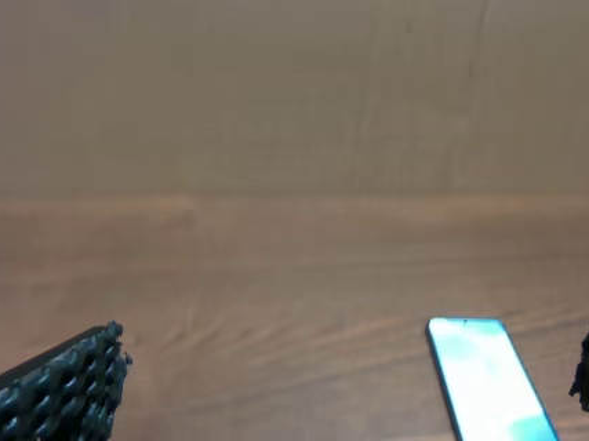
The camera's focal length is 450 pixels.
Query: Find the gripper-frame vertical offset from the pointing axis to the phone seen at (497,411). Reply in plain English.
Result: The TCP, moving up or down in the gripper's own frame to center on the phone seen at (497,411), needs to go 23.2 cm down.
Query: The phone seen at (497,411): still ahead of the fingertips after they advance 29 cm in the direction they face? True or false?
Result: False
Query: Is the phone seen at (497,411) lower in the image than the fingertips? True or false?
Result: True.
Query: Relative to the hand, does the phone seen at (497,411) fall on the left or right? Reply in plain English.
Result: To line up with the phone seen at (497,411), the gripper must shift right.
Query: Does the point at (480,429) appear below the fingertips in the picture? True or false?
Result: True.
